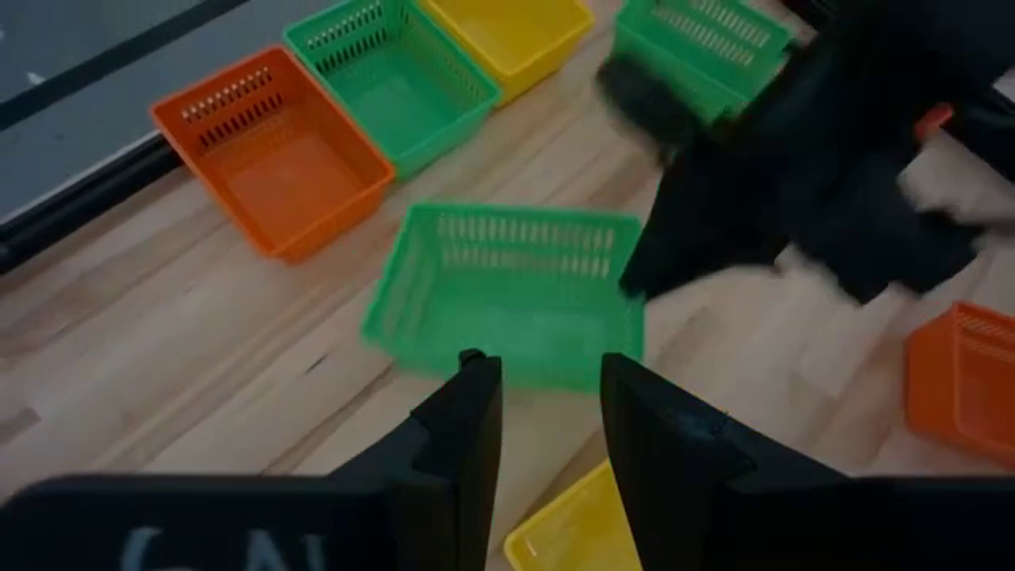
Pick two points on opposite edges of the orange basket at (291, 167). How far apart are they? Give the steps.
Physical size ≈ 14.7 cm
Edge pixels: (215, 75), (343, 231)
Size in the image = √((343 - 215)² + (231 - 75)²) = 202 px
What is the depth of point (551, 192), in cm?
45.6
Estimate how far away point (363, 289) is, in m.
0.40
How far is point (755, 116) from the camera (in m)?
0.22
